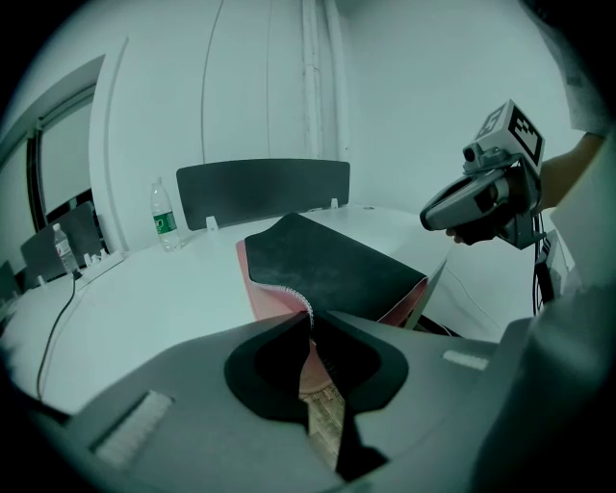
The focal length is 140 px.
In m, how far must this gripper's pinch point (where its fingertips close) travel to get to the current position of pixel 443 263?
0.36

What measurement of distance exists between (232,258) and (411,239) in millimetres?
496

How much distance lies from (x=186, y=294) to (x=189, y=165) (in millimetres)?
568

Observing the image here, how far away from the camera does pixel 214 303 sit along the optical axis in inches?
7.39

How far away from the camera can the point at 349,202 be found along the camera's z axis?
989 millimetres

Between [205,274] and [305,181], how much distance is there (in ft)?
1.83

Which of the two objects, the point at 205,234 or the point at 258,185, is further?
the point at 258,185

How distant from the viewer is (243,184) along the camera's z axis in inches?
20.16

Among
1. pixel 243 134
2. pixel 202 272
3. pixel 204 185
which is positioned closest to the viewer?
pixel 202 272

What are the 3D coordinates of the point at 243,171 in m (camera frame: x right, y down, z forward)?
(-0.250, -0.277, 0.493)

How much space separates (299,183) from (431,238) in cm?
56.3

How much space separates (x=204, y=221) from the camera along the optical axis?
0.48 metres

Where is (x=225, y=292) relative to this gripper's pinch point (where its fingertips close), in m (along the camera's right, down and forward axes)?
(-0.145, 0.025, 0.102)

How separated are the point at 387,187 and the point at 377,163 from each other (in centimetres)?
17.3

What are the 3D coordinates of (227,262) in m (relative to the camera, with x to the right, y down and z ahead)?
(-0.182, 0.040, 0.296)

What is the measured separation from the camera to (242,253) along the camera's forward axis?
1.044 feet

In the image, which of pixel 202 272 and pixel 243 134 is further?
pixel 243 134

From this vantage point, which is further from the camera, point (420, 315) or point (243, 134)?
point (420, 315)

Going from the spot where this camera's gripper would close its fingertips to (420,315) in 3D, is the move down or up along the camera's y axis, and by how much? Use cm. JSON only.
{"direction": "down", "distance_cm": 35.6}

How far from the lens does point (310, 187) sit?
2.175 ft

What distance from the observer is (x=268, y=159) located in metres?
0.52

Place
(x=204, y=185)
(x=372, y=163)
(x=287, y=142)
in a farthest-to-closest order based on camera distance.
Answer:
(x=372, y=163) → (x=287, y=142) → (x=204, y=185)

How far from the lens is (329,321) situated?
0.284ft

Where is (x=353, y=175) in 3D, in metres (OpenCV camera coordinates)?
(0.299, -0.467, 0.908)

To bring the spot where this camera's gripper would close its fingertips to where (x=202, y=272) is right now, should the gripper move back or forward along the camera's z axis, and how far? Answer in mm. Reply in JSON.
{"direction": "forward", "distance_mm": 150}

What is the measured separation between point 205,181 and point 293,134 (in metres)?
0.49

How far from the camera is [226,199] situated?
49.9cm
